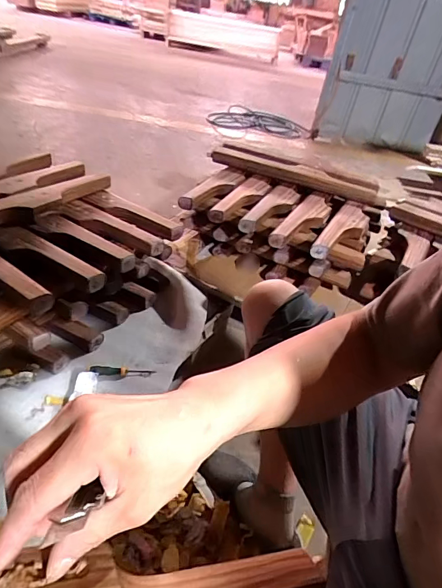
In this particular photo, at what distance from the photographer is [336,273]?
1123 mm

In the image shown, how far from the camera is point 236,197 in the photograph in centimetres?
116.4

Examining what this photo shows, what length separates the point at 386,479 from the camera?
1.378 feet

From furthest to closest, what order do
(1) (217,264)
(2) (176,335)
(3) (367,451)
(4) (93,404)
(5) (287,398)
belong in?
(1) (217,264) → (2) (176,335) → (3) (367,451) → (5) (287,398) → (4) (93,404)

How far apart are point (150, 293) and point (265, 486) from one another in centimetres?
55.6

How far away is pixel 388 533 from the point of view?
0.37m

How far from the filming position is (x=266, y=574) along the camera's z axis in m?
0.32

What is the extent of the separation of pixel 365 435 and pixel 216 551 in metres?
0.41

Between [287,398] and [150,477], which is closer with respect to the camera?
[150,477]

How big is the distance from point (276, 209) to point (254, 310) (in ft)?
1.89

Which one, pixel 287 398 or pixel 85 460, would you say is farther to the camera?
pixel 287 398

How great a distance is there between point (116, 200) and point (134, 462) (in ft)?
3.11

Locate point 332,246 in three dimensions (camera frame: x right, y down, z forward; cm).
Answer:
(30.0, -12.7, 105.7)

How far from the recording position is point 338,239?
1069mm

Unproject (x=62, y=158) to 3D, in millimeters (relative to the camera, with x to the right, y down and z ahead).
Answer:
(-988, -845, 2455)

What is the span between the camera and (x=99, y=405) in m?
0.23

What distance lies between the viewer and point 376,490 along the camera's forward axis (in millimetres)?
415

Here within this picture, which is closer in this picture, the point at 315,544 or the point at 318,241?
the point at 315,544

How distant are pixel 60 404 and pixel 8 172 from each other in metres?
0.64

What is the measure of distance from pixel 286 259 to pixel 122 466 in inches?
37.64

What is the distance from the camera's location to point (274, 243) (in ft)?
3.35

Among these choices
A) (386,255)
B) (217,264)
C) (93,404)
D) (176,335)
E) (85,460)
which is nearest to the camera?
(85,460)

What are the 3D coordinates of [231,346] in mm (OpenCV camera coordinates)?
(35, 170, 1264)
